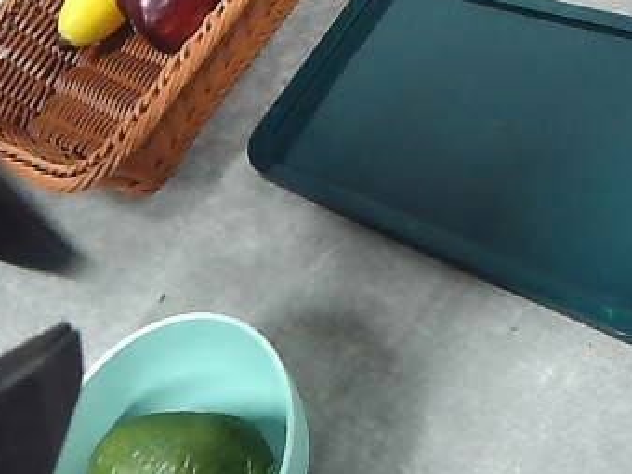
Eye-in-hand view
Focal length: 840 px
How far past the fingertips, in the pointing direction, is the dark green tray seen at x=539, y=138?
29.0 cm
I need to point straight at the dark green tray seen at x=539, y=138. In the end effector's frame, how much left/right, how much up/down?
7.6 cm to the right, 7.7 cm down
